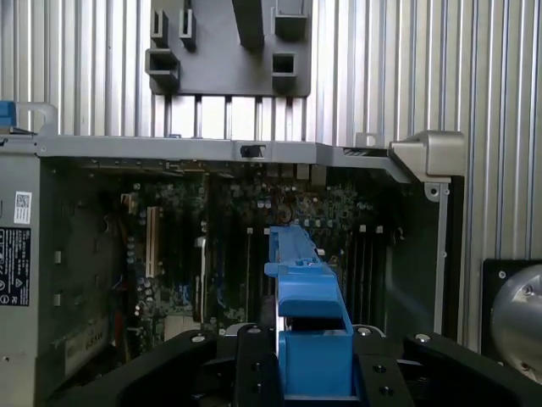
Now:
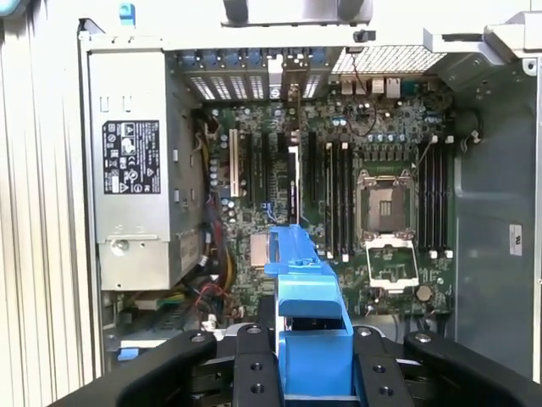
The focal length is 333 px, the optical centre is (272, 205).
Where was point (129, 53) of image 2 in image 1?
[1, 156]
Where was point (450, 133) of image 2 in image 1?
[381, 223]
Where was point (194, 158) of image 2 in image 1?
[102, 241]
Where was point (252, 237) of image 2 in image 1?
[168, 318]
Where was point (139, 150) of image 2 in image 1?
[8, 259]
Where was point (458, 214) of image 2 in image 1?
[387, 307]
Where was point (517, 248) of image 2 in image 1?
hidden
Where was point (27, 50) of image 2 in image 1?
out of view
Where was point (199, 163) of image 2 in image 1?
[113, 241]
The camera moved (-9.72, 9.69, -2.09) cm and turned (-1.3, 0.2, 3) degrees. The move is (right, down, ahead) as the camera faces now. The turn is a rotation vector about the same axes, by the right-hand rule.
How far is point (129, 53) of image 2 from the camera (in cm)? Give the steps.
In image 1: (1, 156)
Lens distortion: small
Without the rotation = (1, 156) rotated by (1.3, -0.2, -3) degrees = (-4, 162)
Disparity in x = -4 - 129 = -133 px
Pixels from centre = -4 - 272 = -276 px
Depth = (focal length × move right - pixels from centre × move ahead) / disparity = (333 × (-9.72) - (-276) × (-2.09)) / (-133) = (-3236.76 - 576.84) / (-133) = -3813.6 / (-133) = 28.7 cm
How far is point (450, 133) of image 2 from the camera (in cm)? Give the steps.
In image 1: (381, 223)
Lens distortion: small
Without the rotation = (381, 223) rotated by (1.3, -0.2, -3) degrees = (380, 210)
Disparity in y = 210 - 133 = 77 px
Pixels from centre = 210 - 205 = 5 px
Depth = (focal length × move down - pixels from centre × move ahead) / disparity = (333 × 9.69 - 5 × (-2.09)) / 77 = (3226.77 - (-10.45)) / 77 = 3237.22 / 77 = 42.0 cm
